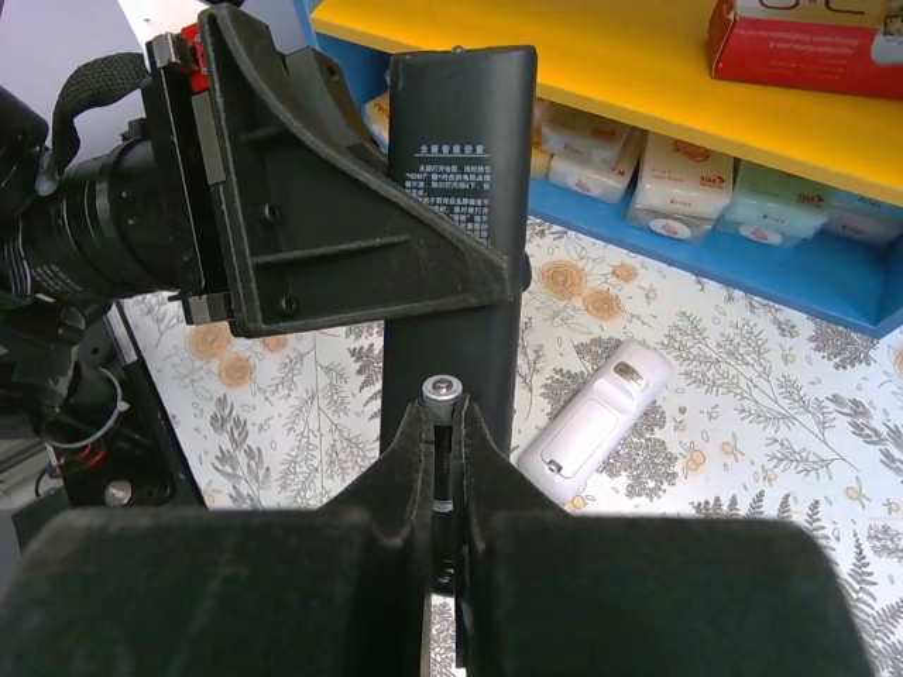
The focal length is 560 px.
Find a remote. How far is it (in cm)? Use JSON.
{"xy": [587, 430], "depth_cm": 39.7}
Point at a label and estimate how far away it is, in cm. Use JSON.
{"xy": [756, 233], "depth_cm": 45.6}
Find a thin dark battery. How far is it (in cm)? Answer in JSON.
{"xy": [459, 102], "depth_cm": 16.5}
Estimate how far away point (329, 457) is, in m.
0.419
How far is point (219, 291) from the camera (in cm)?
17.6
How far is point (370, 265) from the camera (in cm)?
17.5
